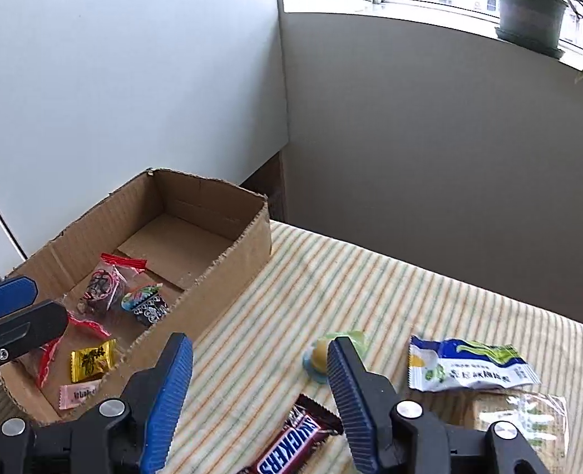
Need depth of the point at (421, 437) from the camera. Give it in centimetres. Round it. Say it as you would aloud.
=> Six centimetres.
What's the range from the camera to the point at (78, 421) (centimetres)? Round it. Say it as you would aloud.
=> Six centimetres.
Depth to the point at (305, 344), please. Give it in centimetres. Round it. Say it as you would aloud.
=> Twenty-six centimetres.
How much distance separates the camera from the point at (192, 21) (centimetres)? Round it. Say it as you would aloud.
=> Forty-two centimetres.
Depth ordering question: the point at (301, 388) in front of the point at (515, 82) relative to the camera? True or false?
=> True.
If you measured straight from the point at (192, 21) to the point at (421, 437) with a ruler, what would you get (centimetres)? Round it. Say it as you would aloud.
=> Fifty-four centimetres.
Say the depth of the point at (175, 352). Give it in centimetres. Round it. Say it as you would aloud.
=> Ten centimetres.
